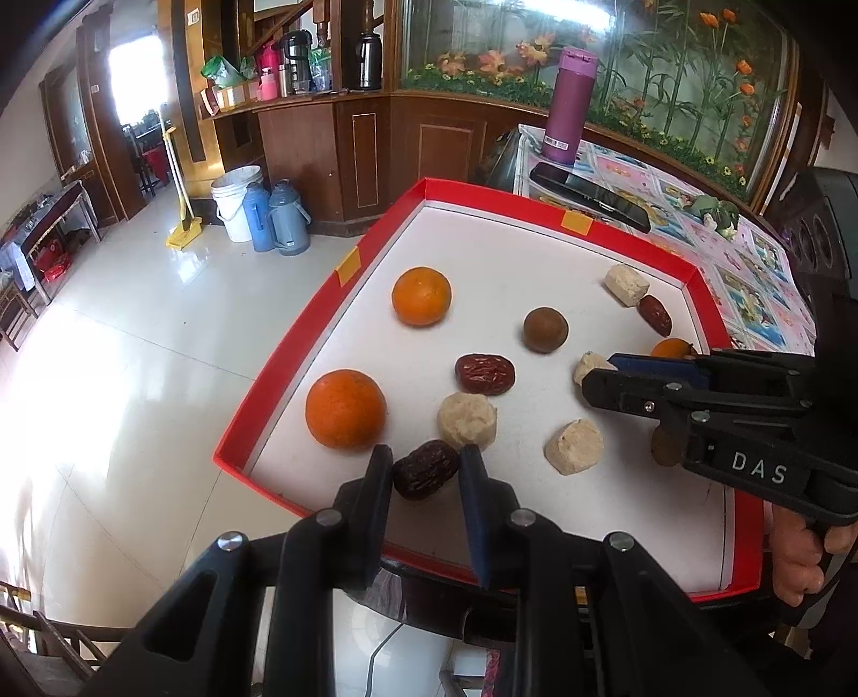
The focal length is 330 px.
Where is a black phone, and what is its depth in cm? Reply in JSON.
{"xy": [590, 197], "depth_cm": 33.1}
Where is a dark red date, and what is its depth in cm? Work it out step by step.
Pixel: (424, 471)
Endpoints: (413, 450), (438, 490)
Size in the image = sqrt((438 - 413)^2 + (490 - 450)^2) = 47 px
Actual size ≈ 1.8 cm
Distance from the camera = focal length * actual size / size in the image = 330 * 1.8 / 47 = 12.6 cm
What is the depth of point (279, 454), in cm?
13.6
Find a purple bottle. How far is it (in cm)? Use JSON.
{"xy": [570, 105], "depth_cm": 36.0}
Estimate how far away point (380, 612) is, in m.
0.12
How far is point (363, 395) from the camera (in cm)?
12.6
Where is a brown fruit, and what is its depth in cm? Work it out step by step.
Pixel: (546, 330)
Endpoints: (545, 307), (545, 354)
Size in the image = 354 - 307 = 47 px
Actual size ≈ 2.4 cm
Distance from the camera = focal length * actual size / size in the image = 330 * 2.4 / 47 = 16.9 cm
